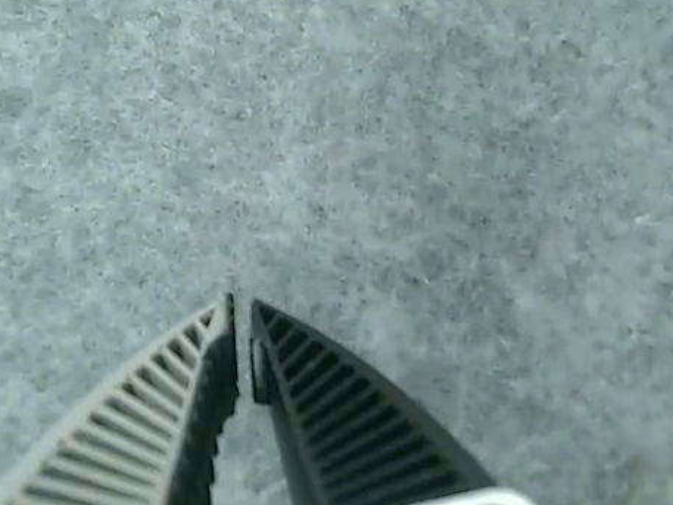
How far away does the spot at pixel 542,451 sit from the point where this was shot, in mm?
Estimated at 172 millimetres.

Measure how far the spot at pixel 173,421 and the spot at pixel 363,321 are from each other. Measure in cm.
Estimated: 8.0 centimetres.

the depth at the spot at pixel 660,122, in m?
The depth is 0.200 metres.

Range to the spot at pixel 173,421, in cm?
Depth: 9.5 centimetres.

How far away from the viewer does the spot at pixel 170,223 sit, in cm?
Its depth is about 16.3 centimetres.

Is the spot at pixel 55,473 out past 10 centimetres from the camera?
no

